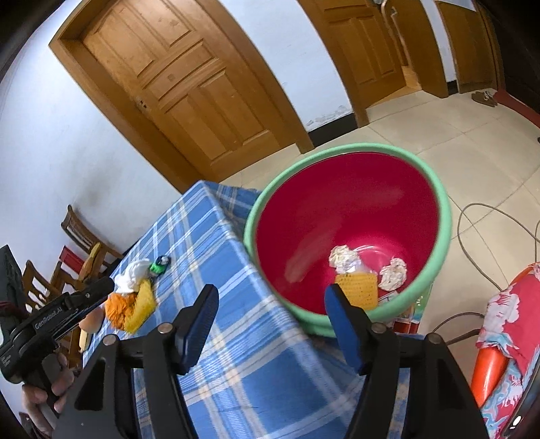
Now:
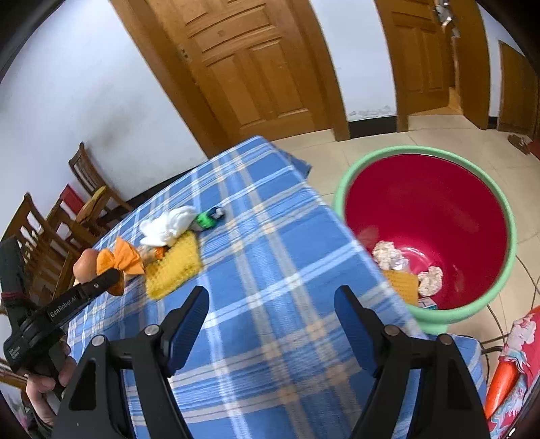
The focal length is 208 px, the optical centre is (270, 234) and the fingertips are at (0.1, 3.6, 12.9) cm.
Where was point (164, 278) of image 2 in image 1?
[134, 316]
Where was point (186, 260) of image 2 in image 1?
[143, 302]
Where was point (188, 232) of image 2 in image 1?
[144, 279]
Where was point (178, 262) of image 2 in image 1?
[140, 303]
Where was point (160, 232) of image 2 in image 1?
[126, 282]
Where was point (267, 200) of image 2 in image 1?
[195, 242]
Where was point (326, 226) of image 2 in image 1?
[229, 256]
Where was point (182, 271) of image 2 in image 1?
[143, 309]
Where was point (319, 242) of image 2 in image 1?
[222, 271]
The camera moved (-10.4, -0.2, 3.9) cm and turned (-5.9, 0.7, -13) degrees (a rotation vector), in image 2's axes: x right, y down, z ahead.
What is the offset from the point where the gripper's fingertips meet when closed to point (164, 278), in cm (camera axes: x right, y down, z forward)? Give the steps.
Match in image 1: (134, 316)
Lens distortion: too large to triangulate
Estimated depth ≈ 21.1 cm
Right of the camera ≈ -12.2 cm
Down from the camera ≈ 5.0 cm
From the fingertips = (right, down, depth) - fingertips = (-12.2, 5.0, 21.1) - (0.1, 3.6, 12.9) = (-12.3, 1.4, 8.2) cm
Would closing now pinch that exact spot? no
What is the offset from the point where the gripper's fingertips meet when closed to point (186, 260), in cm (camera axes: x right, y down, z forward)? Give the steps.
Match in image 1: (143, 302)
Lens distortion: too large to triangulate
Estimated depth ≈ 21.2 cm
Right of the camera ≈ -9.2 cm
Down from the camera ≈ 2.8 cm
From the fingertips = (right, down, depth) - fingertips = (-9.2, 2.8, 21.2) - (0.1, 3.6, 12.9) = (-9.3, -0.8, 8.3) cm
Would closing now pinch that exact spot? no
